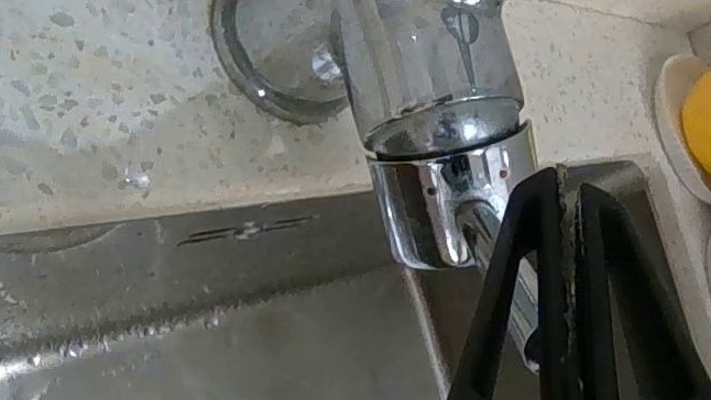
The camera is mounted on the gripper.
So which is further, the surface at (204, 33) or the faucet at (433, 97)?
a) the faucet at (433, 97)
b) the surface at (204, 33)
b
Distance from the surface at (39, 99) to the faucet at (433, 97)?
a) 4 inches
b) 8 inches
a
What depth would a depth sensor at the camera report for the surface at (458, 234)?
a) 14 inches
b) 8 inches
b
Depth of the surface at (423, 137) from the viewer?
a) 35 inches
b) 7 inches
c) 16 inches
b
